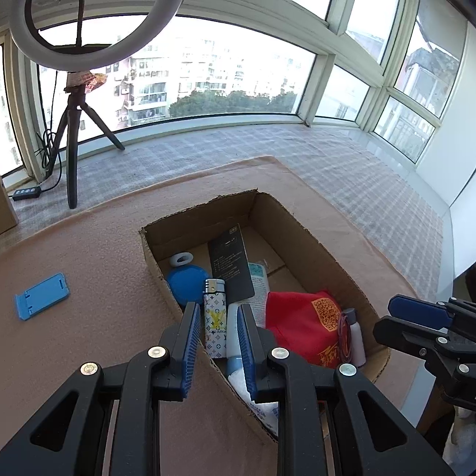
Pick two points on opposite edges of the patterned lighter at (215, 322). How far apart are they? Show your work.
True span ≈ 7.9 cm
Edges: (214, 278), (217, 358)
Span in pixels = √((217 - 214)² + (358 - 278)²) = 80 px
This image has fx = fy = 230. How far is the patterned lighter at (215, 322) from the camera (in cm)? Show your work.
Depth = focal length × true span / span in pixels = 230 × 7.9 / 80 = 22.7 cm
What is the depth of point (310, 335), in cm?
17.5
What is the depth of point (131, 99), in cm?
40.1
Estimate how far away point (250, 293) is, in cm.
21.0
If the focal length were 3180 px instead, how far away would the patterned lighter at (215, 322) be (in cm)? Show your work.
Depth = focal length × true span / span in pixels = 3180 × 7.9 / 80 = 314.0 cm
